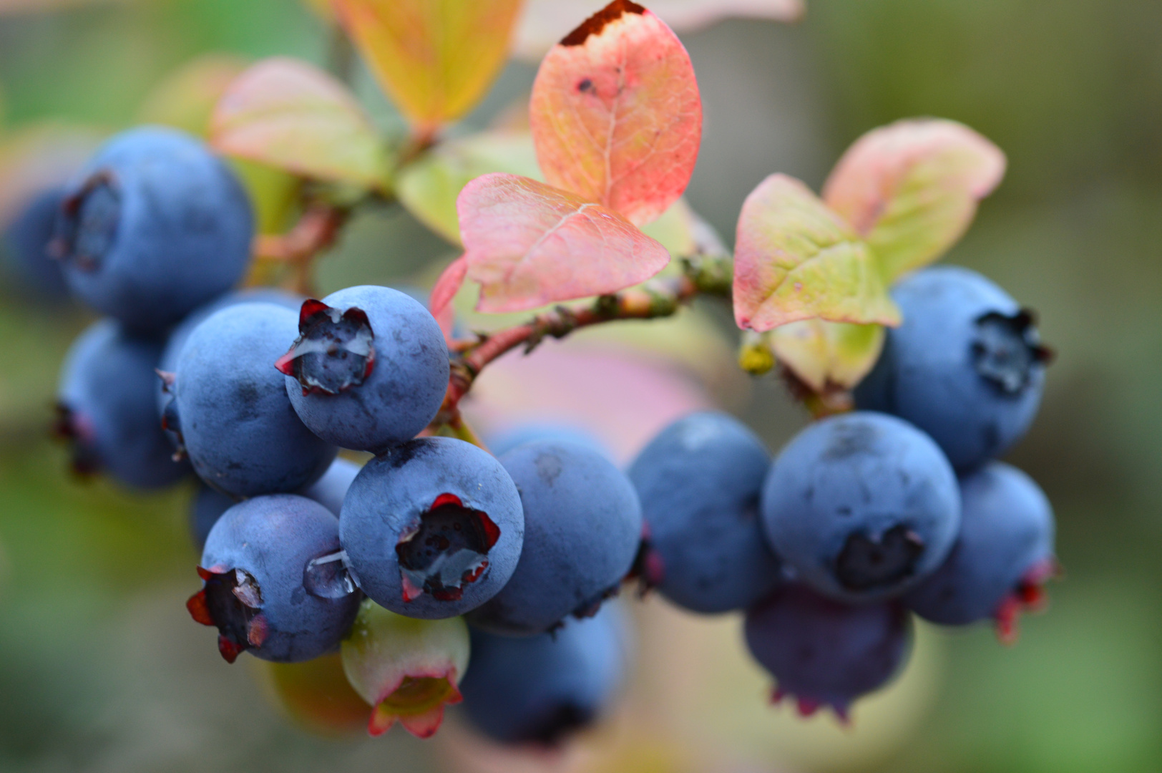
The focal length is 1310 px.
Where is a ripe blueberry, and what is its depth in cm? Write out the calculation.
Location: (154, 229)
Edges: (95, 308), (210, 152)
Apparent span = sqrt((210 - 95)^2 + (308 - 152)^2) = 194 px
Physical span ≈ 1.5 cm
Depth = focal length * physical span / apparent span = 1310 * 1.5 / 194 = 10.1 cm
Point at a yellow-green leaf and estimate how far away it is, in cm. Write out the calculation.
Location: (914, 188)
Edges: (848, 221), (994, 147)
Apparent span = sqrt((994 - 848)^2 + (221 - 147)^2) = 164 px
Physical span ≈ 1.3 cm
Depth = focal length * physical span / apparent span = 1310 * 1.3 / 164 = 10.4 cm
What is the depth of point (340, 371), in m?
0.075
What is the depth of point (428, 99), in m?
0.113
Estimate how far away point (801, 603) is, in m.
0.104
